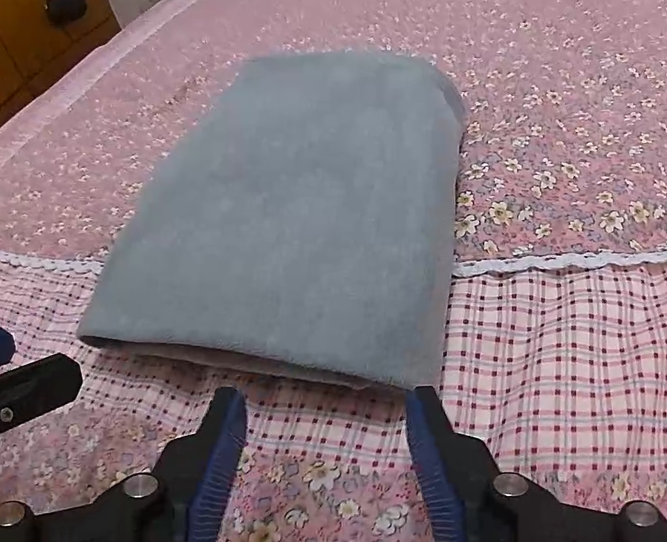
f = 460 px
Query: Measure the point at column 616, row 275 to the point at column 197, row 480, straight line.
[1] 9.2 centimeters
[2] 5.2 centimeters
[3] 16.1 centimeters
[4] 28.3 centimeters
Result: 3
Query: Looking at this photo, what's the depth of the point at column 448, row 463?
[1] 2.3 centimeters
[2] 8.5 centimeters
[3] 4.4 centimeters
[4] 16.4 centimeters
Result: 2
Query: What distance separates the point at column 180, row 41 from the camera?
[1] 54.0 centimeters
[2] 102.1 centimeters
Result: 1
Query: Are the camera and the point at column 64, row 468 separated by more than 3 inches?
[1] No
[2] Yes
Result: 2
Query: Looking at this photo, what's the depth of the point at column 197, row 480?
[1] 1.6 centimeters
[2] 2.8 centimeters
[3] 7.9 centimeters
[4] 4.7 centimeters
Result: 3
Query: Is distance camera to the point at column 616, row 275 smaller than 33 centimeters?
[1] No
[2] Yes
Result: 2
